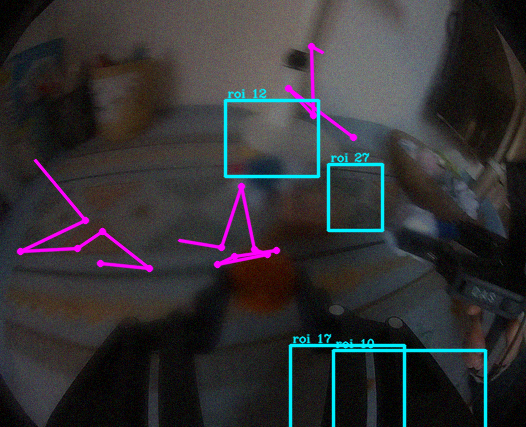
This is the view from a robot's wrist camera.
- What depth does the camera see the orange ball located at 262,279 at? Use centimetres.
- 9.8 centimetres
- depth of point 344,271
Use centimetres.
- 16.7 centimetres
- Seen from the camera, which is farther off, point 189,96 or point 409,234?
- Point 189,96
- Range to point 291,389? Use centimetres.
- 9.7 centimetres
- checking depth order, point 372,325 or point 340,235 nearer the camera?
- Point 372,325
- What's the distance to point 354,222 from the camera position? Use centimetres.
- 21.1 centimetres
